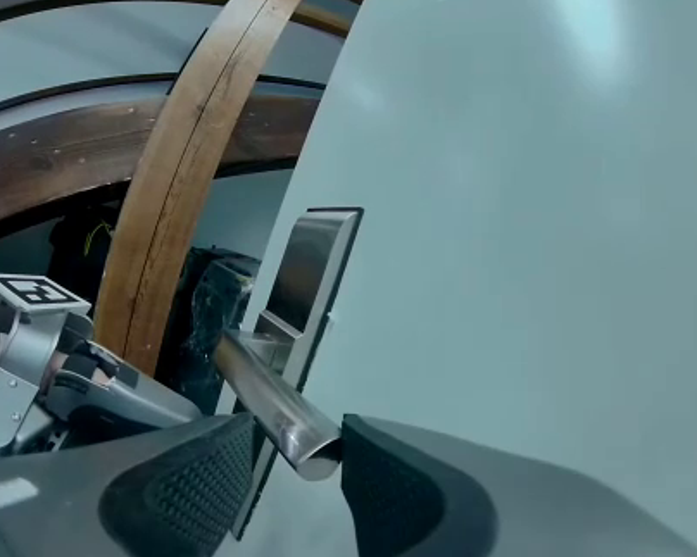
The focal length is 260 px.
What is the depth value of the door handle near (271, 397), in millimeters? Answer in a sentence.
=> Measured from the camera, the door handle near (271, 397) is 112mm away.
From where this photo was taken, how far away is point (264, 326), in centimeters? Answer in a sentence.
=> From where the picture was taken, point (264, 326) is about 20.8cm away.
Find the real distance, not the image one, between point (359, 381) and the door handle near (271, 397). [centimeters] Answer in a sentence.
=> Taking depth into account, point (359, 381) and the door handle near (271, 397) are 6.3cm apart.
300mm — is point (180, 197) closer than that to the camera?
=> Nope.
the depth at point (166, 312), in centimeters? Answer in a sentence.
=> From the viewpoint of this photo, point (166, 312) is 47.0cm away.
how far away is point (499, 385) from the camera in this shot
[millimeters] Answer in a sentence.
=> In camera coordinates, point (499, 385) has a depth of 109mm.
